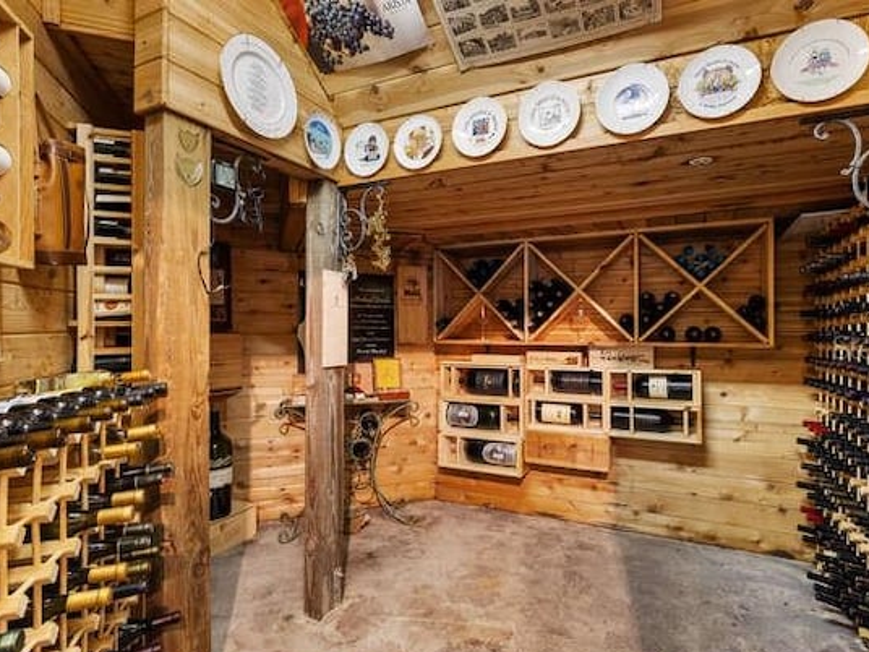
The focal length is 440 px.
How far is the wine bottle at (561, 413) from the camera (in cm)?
317.2
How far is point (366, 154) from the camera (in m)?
2.006
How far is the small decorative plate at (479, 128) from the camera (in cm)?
178.8
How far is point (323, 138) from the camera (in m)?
1.950
